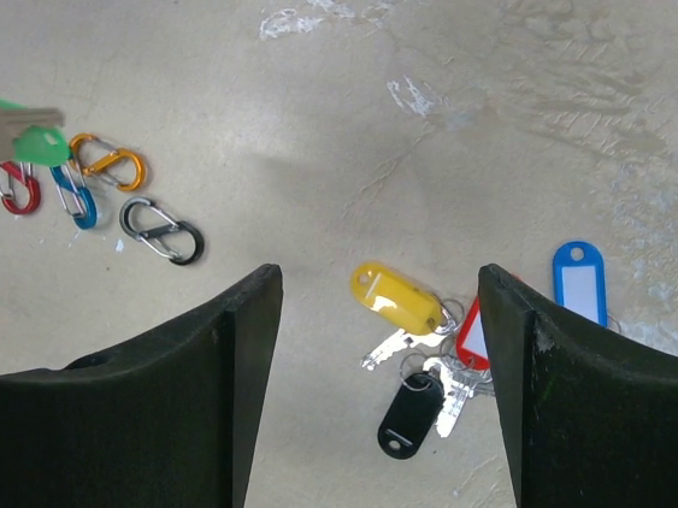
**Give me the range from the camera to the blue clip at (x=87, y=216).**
approx. 26.2 centimeters

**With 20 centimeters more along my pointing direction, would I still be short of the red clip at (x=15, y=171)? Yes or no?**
no

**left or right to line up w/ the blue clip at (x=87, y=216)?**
left

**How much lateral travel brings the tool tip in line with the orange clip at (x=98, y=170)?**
left 15.8 centimeters

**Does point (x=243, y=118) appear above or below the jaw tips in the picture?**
above

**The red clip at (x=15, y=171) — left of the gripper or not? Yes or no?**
yes

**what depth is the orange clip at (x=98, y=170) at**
approx. 26.2 centimeters

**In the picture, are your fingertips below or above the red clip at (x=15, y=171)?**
below

